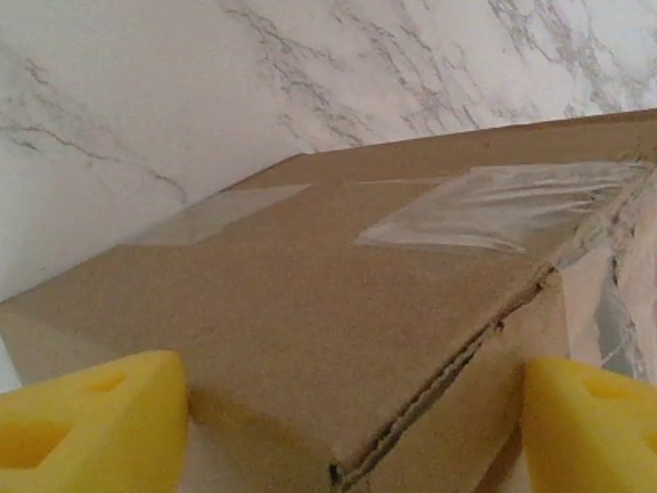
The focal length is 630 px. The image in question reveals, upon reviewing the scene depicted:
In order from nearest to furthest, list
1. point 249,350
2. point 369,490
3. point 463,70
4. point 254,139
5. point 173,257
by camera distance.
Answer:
point 369,490 → point 249,350 → point 173,257 → point 254,139 → point 463,70

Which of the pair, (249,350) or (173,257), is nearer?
(249,350)

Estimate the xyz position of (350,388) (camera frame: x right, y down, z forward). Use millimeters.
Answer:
(3, 18, 82)

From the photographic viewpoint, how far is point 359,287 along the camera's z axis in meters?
0.112

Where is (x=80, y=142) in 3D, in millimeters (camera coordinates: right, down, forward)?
(-83, -35, 209)

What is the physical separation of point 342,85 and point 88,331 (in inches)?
7.13

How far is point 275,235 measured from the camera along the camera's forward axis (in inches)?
6.36

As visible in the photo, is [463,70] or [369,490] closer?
[369,490]

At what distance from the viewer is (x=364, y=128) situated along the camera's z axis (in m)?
0.294

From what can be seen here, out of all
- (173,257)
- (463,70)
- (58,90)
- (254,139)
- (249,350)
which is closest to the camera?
(249,350)

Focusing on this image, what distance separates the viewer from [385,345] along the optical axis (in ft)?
0.295

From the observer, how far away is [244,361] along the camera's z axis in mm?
99

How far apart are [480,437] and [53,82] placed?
179 mm

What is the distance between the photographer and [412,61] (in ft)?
1.034

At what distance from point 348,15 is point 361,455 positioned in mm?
251

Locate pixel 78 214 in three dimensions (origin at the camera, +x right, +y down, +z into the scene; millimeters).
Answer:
(-83, -11, 209)

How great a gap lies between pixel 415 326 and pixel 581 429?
27mm

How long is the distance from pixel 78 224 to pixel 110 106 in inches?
1.66

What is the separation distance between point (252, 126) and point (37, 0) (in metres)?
0.090

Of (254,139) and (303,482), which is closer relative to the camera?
(303,482)

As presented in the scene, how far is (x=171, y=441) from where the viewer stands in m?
0.095

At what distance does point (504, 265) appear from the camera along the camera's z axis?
0.100 meters

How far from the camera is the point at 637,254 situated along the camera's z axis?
0.112m
